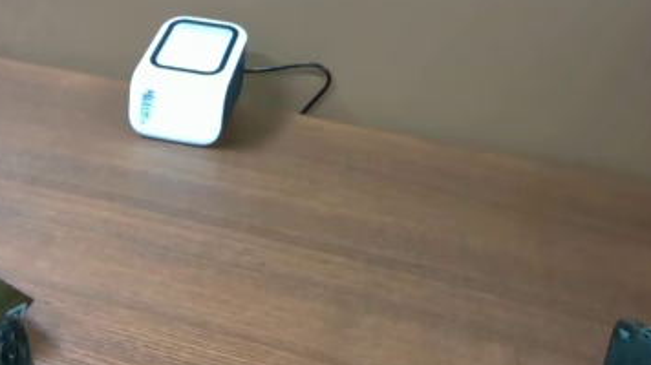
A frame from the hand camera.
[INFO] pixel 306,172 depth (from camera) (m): 0.536
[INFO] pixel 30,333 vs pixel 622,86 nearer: pixel 30,333
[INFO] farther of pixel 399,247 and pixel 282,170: pixel 282,170
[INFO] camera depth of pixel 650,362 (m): 0.085
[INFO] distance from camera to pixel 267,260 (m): 0.422
